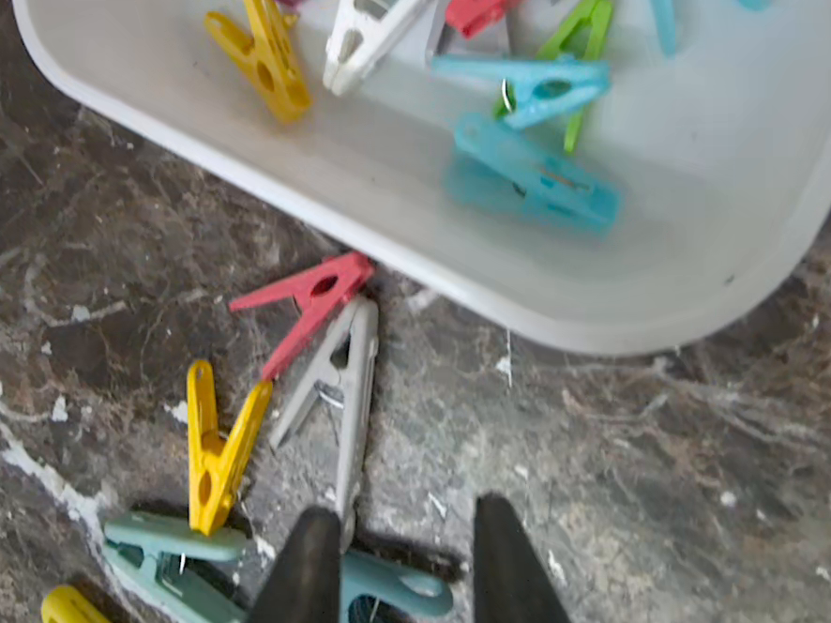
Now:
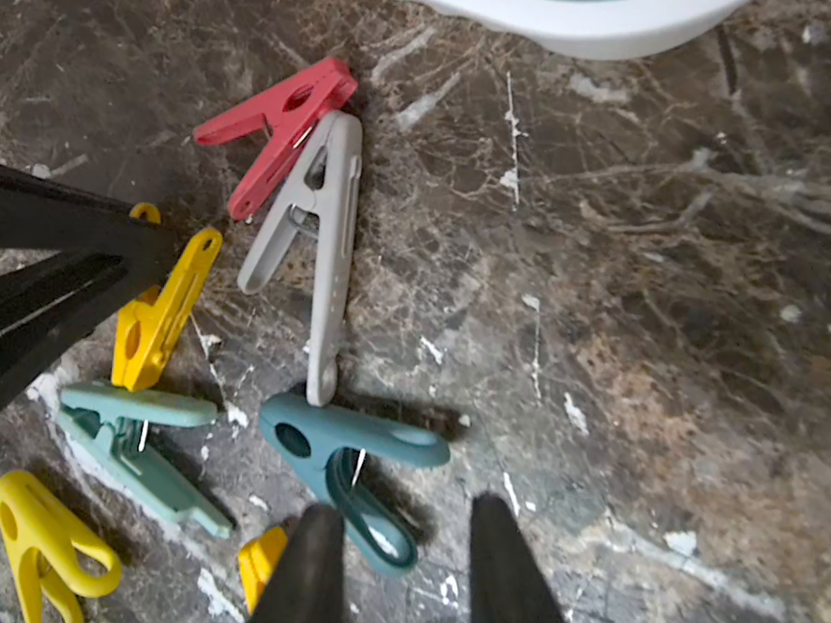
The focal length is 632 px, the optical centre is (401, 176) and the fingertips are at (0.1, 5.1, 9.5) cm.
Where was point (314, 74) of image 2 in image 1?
[338, 265]
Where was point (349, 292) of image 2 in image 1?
[366, 451]
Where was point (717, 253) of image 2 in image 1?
[671, 445]
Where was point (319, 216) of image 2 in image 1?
[343, 392]
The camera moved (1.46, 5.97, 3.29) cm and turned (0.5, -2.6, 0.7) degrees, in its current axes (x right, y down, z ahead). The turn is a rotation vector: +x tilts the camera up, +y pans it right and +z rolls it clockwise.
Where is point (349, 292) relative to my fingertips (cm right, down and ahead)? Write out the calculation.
Same point in image 1: (366, 451)
Lens distortion: small, but non-square pixels can throw off triangulation
Depth ≈ 19.2 cm
Right of the camera ≈ -1.6 cm
Down from the camera ≈ 3.3 cm
From the fingertips = (right, down, depth) − fingertips = (-1.6, 3.3, 19.2) − (0.1, 5.1, 9.5) = (-1.7, -1.8, 9.7) cm
Between the fingers? no
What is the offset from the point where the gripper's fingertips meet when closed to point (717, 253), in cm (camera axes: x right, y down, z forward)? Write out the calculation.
Same point in image 1: (671, 445)
Lens distortion: small, but non-square pixels can throw off triangulation
Depth ≈ 15.7 cm
Right of the camera = (x − centre x) × depth ÷ focal length = (717 − 401) × 15.7 ÷ 632 = 7.8 cm
Down from the camera = (y − centre y) × depth ÷ focal length = (253 − 176) × 15.7 ÷ 632 = 1.9 cm
From the fingertips = (right, down, depth) − fingertips = (7.8, 1.9, 15.7) − (0.1, 5.1, 9.5) = (7.7, -3.2, 6.2) cm
Between the fingers? no
